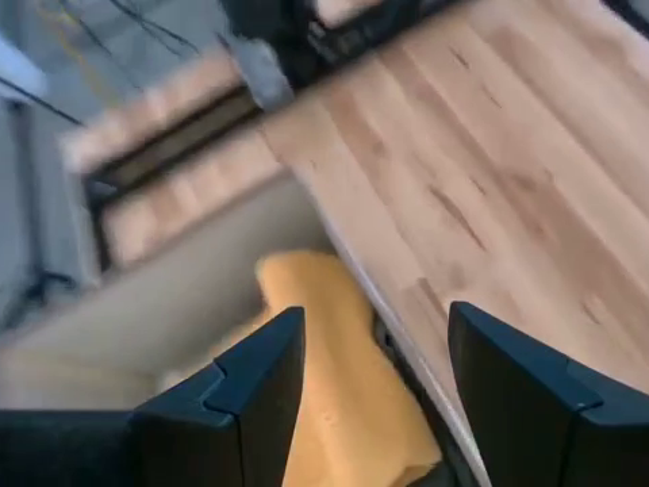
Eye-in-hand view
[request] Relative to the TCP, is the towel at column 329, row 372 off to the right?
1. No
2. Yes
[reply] 1. No
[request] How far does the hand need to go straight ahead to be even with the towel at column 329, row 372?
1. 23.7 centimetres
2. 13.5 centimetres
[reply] 2. 13.5 centimetres
